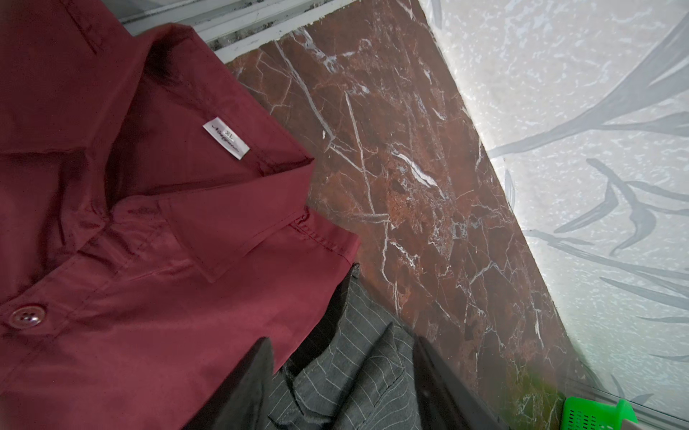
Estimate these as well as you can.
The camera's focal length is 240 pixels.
Distance between end-effector fingertips and the maroon shirt at (149,261)? Answer in a sentence.
The Euclidean distance from the gripper fingertips to the maroon shirt at (149,261) is 14.0cm.
To grab the grey shirt at (358,327), do I steer left or right? Answer in a sentence.
Compared with the jaws, the grey shirt at (358,327) is off to the right.
What is the forward (approach-axis) distance from the jaw tips to the grey shirt at (358,327)? Answer in a sentence.
The forward offset of the grey shirt at (358,327) from the gripper's fingertips along the gripper's pointing direction is 9.6cm.
